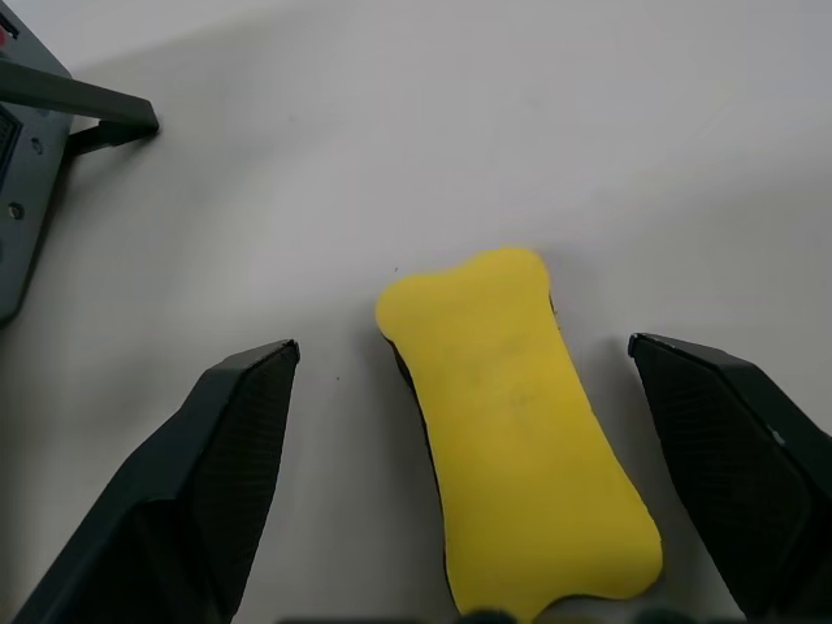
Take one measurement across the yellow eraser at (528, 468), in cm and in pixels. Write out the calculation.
Real span ≈ 6.5 cm
Endpoints: (471, 258), (564, 596)
Span in the image = √((564 - 471)² + (596 - 258)²) = 351 px
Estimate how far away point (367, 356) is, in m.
0.120
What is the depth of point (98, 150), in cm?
19.2
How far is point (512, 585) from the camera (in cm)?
7.7
